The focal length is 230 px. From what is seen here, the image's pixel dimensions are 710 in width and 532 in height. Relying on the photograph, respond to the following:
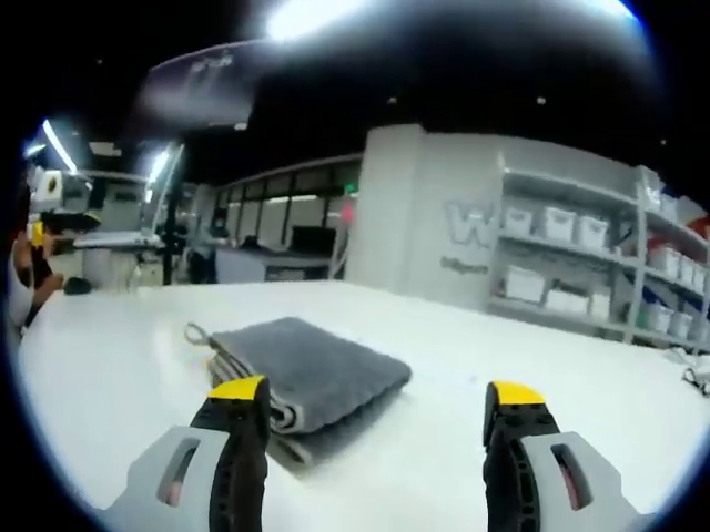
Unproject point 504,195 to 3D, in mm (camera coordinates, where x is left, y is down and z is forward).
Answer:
(-1459, -878, 2155)

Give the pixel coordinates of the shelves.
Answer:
(578, 266)

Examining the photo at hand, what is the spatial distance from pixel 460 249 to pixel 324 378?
8.345 ft

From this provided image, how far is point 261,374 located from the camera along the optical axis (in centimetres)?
17.0

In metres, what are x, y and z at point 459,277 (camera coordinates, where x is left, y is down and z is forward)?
(-0.998, 0.013, 2.484)

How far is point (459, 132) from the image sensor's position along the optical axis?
7.865ft

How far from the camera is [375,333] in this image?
46.8 centimetres

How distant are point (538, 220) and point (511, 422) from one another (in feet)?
7.194

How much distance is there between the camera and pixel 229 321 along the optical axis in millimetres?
374

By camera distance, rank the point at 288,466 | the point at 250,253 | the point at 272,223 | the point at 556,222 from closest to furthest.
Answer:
the point at 288,466
the point at 556,222
the point at 250,253
the point at 272,223

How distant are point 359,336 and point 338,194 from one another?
12.039 ft

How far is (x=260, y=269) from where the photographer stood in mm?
2016

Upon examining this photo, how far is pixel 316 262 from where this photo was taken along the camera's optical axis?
271.4cm

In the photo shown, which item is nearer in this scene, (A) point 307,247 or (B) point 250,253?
(B) point 250,253

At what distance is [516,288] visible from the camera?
1849 mm

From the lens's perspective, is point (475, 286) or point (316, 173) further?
point (316, 173)

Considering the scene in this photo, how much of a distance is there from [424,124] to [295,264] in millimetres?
2307

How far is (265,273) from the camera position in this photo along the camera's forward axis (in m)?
2.043

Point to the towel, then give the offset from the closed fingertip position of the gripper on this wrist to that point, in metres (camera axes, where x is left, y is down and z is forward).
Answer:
(305,371), offset (0.069, 0.031, 0.067)
